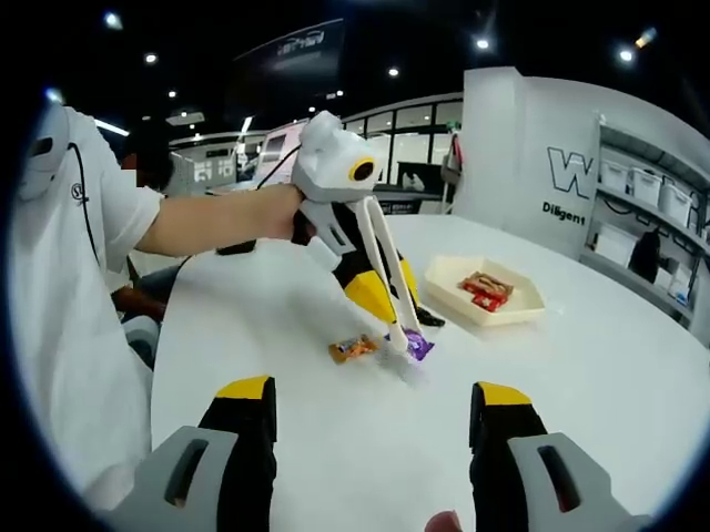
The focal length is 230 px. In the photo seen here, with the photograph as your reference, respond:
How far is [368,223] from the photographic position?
0.196 metres

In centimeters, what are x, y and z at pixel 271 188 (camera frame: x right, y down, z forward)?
(-10.4, -9.4, 22.6)

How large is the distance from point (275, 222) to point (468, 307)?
0.252 m

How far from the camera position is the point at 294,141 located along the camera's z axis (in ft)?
2.333

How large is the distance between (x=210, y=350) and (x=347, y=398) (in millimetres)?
155

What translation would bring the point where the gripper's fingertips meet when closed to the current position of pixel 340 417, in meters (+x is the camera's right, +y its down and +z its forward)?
(-0.033, 0.055, 0.032)

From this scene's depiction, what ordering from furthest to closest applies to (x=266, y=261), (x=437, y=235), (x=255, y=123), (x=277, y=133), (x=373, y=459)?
1. (x=255, y=123)
2. (x=277, y=133)
3. (x=437, y=235)
4. (x=266, y=261)
5. (x=373, y=459)

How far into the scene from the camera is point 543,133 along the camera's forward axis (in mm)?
1638

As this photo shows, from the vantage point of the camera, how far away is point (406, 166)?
3.226 meters

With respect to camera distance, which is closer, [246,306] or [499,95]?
[246,306]

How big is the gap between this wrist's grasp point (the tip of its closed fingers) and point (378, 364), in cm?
9.6

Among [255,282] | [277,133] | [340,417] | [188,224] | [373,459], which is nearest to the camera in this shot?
[373,459]

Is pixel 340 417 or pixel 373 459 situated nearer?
pixel 373 459

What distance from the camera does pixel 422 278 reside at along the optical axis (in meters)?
0.407

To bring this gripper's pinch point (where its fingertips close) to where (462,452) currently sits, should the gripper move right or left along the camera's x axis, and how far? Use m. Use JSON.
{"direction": "right", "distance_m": 0.059}

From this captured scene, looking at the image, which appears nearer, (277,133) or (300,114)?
(277,133)

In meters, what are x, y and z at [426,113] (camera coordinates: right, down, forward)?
(1.023, -2.838, 3.290)

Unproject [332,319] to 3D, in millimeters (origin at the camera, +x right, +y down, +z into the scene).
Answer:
(-43, 53, 280)

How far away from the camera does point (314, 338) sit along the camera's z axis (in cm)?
24.6

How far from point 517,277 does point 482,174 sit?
2467 millimetres

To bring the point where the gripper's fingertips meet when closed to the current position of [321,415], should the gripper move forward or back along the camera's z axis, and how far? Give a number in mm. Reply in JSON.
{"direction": "forward", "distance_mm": 32}

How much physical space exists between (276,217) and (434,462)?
0.266 metres

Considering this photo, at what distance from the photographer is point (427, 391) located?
0.616 feet

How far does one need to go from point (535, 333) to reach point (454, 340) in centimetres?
13.9

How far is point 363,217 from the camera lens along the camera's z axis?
0.647 feet

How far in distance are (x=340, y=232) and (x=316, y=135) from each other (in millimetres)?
91

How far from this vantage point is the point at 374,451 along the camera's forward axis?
0.438 ft
